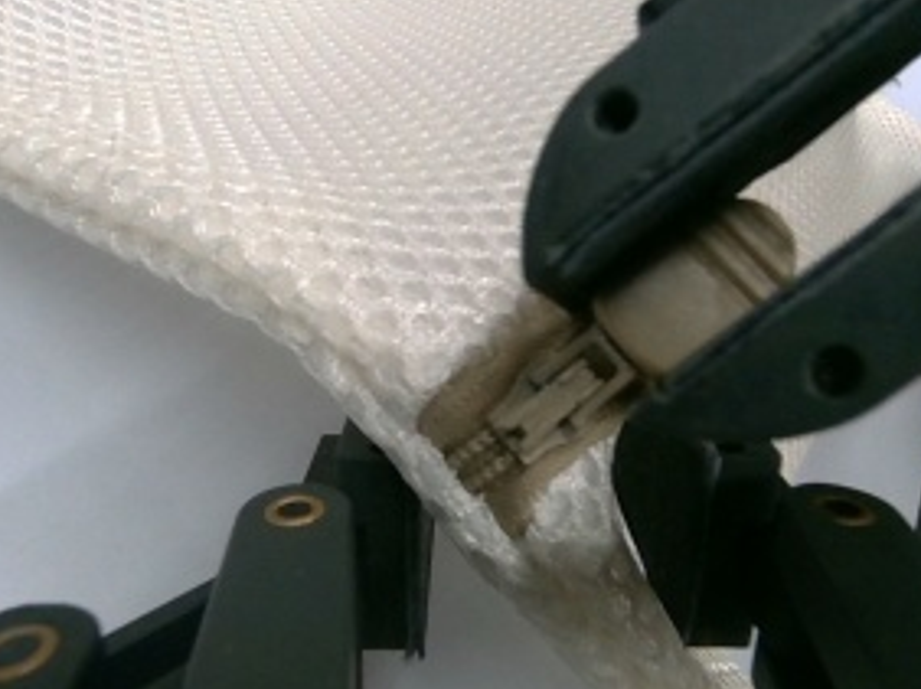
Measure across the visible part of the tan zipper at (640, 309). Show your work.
Physical size ≈ 3.2 cm
Edge pixels: (460, 481), (751, 204)
Size in pixels = √((751 - 460)² + (481 - 204)²) = 402 px
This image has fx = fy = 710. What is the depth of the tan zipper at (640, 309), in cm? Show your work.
Depth = focal length · physical size / size in pixels = 710 · 3.2 / 402 = 5.7 cm
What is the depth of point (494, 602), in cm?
11.2
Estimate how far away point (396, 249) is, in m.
0.078
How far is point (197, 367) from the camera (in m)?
0.110
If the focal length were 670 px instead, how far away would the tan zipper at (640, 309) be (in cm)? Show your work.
Depth = focal length · physical size / size in pixels = 670 · 3.2 / 402 = 5.3 cm
